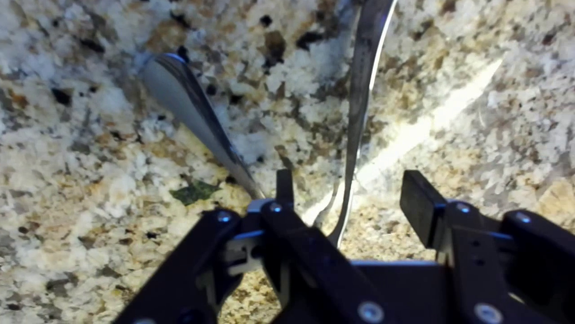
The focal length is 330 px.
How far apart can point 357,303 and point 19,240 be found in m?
0.199

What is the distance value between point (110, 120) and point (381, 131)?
0.453ft

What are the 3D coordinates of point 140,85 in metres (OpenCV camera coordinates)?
(-0.069, -0.036, 0.153)

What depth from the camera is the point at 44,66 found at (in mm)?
144

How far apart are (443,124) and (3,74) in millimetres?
214

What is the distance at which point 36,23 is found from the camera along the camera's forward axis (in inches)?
5.37

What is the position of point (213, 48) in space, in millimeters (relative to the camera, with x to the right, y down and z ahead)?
(-35, -52, 150)

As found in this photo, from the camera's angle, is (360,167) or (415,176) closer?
(415,176)

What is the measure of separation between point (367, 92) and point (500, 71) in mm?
73

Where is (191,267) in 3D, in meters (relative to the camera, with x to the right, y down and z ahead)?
(-0.027, 0.029, 0.091)

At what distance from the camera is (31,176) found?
6.53 inches

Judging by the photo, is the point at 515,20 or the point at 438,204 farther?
the point at 515,20

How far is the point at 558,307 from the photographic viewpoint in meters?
0.100

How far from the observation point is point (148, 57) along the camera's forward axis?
0.148 metres

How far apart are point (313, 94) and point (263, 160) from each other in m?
0.044

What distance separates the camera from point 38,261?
19.0 centimetres

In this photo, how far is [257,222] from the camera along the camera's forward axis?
12.4cm

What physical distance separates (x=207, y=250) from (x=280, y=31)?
102 millimetres

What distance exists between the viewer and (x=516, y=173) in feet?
0.676

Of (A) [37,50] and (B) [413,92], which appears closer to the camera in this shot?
(A) [37,50]

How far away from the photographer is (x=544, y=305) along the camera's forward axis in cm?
10.5

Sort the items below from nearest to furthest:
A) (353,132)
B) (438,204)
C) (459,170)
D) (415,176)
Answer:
(438,204)
(415,176)
(353,132)
(459,170)

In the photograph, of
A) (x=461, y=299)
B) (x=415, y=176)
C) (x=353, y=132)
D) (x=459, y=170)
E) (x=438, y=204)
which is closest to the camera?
(x=461, y=299)
